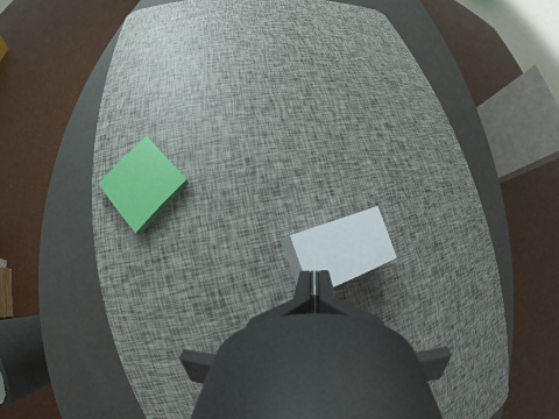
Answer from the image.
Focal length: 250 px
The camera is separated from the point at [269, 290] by 17.5 cm.
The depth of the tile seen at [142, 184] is 17.0 cm.
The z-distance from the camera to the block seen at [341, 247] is 15.4 cm.
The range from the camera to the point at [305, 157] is 20.6 cm.
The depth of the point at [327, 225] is 15.7 cm.
